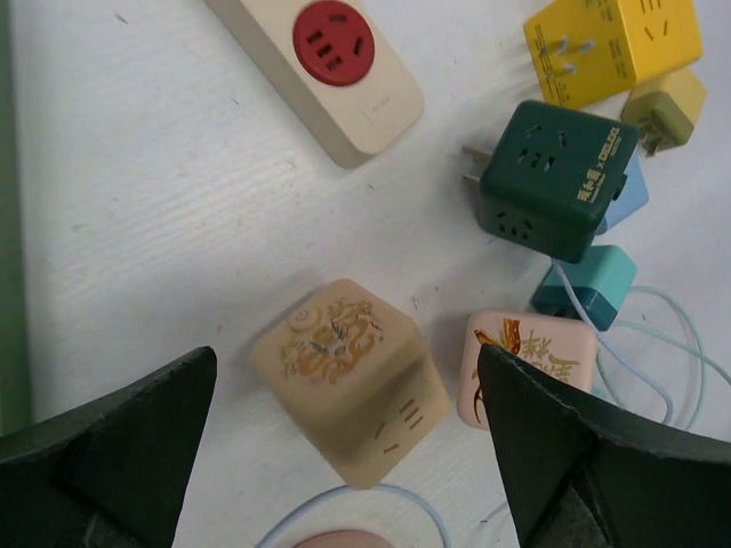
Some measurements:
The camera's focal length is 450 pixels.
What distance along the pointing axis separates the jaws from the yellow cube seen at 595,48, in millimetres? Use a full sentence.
Along where the gripper points, the separation between its tips and the yellow cube seen at 595,48 is 162 millimetres.
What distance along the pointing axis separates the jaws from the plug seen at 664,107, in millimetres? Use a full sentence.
Along where the gripper points, the separation between its tips and the plug seen at 664,107 is 183 millimetres.
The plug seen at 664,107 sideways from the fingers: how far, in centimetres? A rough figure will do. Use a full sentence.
The sideways correction needed to align the end effector with the plug seen at 664,107 is 19 centimetres to the right.
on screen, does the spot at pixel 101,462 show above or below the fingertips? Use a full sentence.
In the camera image, the spot at pixel 101,462 is below the fingertips.
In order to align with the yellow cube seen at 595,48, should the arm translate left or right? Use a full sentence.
To reach the yellow cube seen at 595,48, the hand has to go right.
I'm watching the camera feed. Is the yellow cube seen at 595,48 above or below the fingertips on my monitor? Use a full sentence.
The yellow cube seen at 595,48 appears above the fingertips in the photo.
